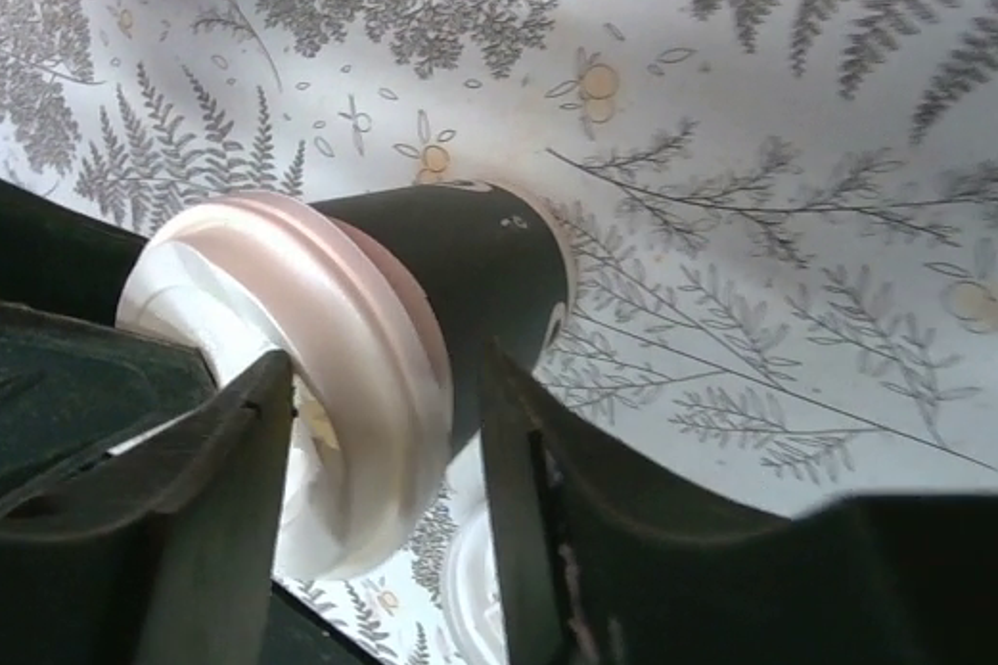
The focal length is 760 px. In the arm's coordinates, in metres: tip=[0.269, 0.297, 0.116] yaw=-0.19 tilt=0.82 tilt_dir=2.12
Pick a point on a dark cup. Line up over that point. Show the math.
Dark cup: at (489, 257)
Going straight down, the gripper lands at: (386, 363)
Gap right in the picture ≈ -0.004 m
Gap up in the picture ≈ 0.009 m
Picture right, in the arm's axes = (cos(yaw), sin(yaw)) = (cos(-0.19), sin(-0.19)) = (0.982, -0.189)
Picture up, in the arm's axes = (-sin(yaw), cos(yaw)) = (0.189, 0.982)
Move = gap right × picture right + gap up × picture up = -0.004 × (0.982, -0.189) + 0.009 × (0.189, 0.982) = (-0.002, 0.010) m
Goal = tip + move = (0.269, 0.297) + (-0.002, 0.010) = (0.267, 0.307) m
Length of the move = √((-0.002)² + 0.010²) = 0.010 m
Already lined up (within 0.02 m)? 0.010 < 0.02, so yes
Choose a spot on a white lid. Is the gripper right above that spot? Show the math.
White lid: at (246, 276)
Going straight down, the gripper lands at: (386, 363)
Gap right in the picture ≈ -0.022 m
Gap up in the picture ≈ 0.018 m
Picture right, in the arm's axes = (cos(yaw), sin(yaw)) = (cos(-0.19), sin(-0.19)) = (0.982, -0.189)
Picture up, in the arm's axes = (-sin(yaw), cos(yaw)) = (0.189, 0.982)
Move = gap right × picture right + gap up × picture up = -0.022 × (0.982, -0.189) + 0.018 × (0.189, 0.982) = (-0.018, 0.022) m
Goal = tip + move = (0.269, 0.297) + (-0.018, 0.022) = (0.251, 0.319) m
Length of the move = √((-0.018)² + 0.022²) = 0.028 m
Lined up (within 0.02 m)? 0.028 ≥ 0.02, so no
